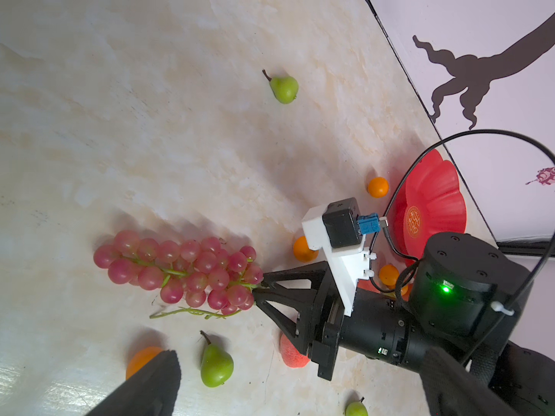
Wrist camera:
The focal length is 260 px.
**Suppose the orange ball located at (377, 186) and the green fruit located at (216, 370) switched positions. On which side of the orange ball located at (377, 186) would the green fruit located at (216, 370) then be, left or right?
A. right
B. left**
A

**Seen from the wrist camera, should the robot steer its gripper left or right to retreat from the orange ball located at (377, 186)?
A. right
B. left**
B

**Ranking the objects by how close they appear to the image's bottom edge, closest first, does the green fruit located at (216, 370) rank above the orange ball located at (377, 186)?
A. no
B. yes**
B

